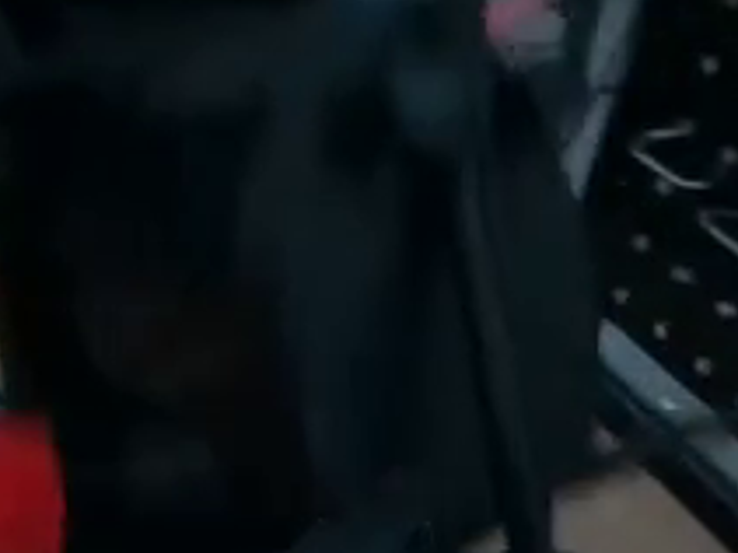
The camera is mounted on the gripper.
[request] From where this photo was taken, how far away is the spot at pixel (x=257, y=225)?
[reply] Estimated at 0.148 metres.
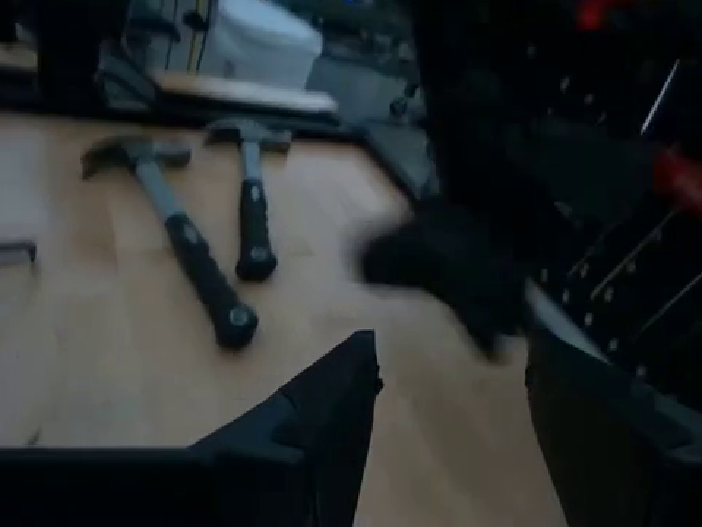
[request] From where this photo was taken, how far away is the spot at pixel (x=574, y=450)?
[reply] Estimated at 0.077 metres.
